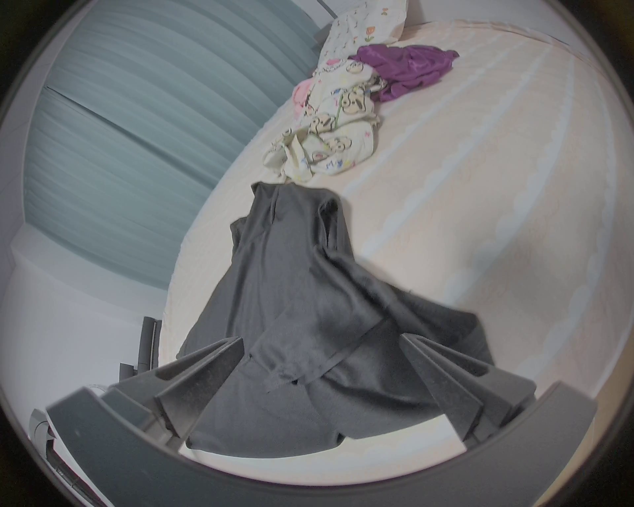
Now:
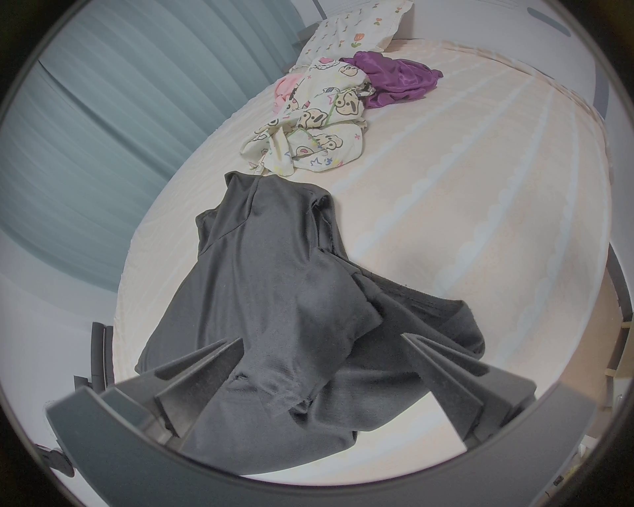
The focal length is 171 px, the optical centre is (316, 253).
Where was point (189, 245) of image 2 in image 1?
[227, 248]
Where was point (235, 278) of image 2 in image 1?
[259, 278]
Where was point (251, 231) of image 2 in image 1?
[274, 235]
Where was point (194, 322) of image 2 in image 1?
[225, 317]
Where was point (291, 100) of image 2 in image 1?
[307, 106]
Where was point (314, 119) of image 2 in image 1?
[323, 123]
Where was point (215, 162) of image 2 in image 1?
[250, 171]
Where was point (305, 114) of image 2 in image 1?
[314, 120]
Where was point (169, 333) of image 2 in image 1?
[205, 326]
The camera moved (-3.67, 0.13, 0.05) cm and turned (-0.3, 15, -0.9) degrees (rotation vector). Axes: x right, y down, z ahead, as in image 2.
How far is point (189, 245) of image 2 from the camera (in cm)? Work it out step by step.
In image 1: (227, 248)
Lens distortion: too large to triangulate
Estimated depth ≈ 31.5 cm
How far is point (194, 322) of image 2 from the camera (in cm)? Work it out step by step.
In image 1: (225, 317)
Lens distortion: too large to triangulate
Estimated depth ≈ 20.8 cm
